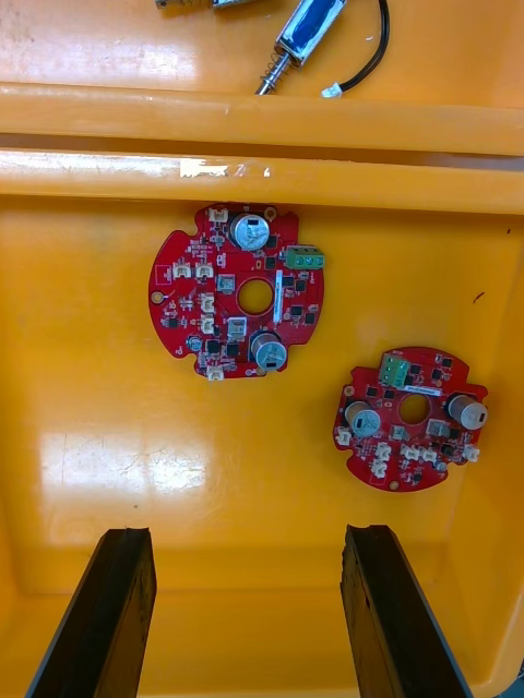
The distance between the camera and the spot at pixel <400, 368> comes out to 233 millimeters.
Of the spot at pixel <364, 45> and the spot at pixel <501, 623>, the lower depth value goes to the spot at pixel <364, 45>.
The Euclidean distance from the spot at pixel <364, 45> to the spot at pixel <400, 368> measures 157 millimeters.
